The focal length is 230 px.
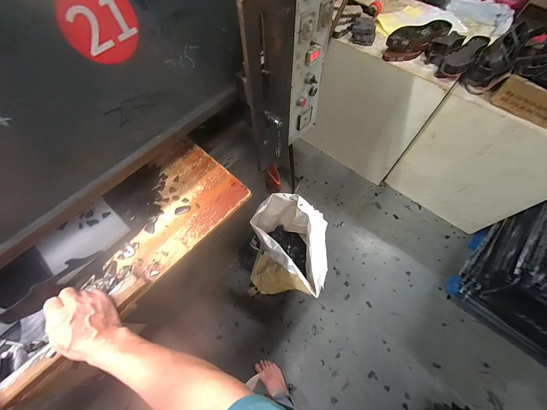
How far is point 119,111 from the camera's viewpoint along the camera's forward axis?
1.355 feet

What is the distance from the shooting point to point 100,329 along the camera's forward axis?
387 mm

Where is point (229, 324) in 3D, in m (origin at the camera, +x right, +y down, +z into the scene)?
(-0.237, 0.636, 1.243)

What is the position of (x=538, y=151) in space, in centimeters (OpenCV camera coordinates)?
(109.1, -22.1, 95.9)

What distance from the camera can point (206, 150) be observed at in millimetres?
621

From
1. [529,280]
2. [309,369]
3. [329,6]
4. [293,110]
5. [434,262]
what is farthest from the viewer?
[434,262]

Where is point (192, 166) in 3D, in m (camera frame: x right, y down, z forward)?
(-0.202, -0.096, 0.585)

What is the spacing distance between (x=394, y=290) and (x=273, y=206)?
0.85m

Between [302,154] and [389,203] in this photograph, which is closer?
[389,203]

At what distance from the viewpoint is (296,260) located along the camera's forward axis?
4.048 feet

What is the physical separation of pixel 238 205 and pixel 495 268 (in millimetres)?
1220

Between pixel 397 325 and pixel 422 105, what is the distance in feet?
3.61

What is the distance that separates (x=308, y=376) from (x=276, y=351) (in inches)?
7.30

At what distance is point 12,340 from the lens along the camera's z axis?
1.348ft

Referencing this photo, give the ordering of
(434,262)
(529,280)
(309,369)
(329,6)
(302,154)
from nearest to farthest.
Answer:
1. (329,6)
2. (529,280)
3. (309,369)
4. (434,262)
5. (302,154)

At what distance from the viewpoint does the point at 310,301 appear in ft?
4.20

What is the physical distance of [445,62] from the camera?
3.128ft

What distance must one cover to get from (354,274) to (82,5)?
142.1 centimetres

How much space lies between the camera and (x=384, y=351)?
3.854 feet

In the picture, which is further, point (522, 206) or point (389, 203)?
point (389, 203)

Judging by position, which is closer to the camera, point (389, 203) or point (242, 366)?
point (242, 366)

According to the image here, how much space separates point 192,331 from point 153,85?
1.18 meters

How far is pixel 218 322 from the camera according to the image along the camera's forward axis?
1240mm
